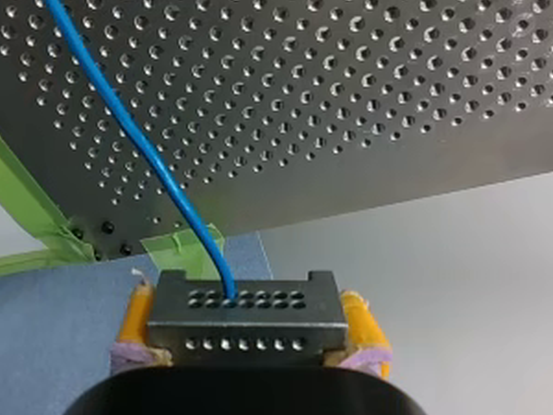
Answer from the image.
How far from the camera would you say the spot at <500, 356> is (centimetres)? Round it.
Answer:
78 centimetres from the camera.
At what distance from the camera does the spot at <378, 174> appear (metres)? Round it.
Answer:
Somewhere near 0.42 metres.
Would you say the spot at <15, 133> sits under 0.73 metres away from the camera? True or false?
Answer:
true
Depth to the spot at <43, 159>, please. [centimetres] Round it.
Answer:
The spot at <43, 159> sits about 41 centimetres away.
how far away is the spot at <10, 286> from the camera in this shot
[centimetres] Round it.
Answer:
The depth is 62 centimetres.
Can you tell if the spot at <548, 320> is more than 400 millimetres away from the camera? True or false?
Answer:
true
